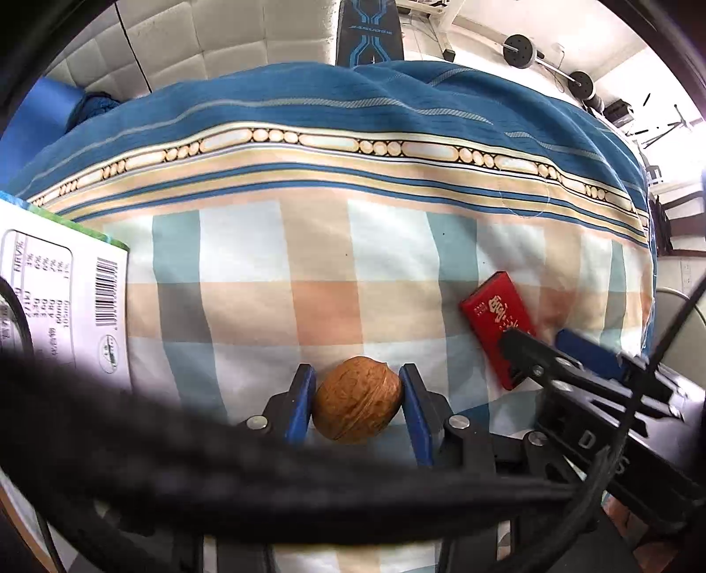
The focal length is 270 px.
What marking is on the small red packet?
The small red packet has gold-coloured markings on it.
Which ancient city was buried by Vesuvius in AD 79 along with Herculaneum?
Pompeii was buried along with Herculaneum when Vesuvius erupted in AD 79.
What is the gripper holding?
The gripper is holding a walnut.
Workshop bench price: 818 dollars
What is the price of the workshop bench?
The workshop bench costs 818 dollars.
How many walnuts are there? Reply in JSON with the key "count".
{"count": 1}
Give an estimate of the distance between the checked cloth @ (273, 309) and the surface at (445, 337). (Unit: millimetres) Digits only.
88
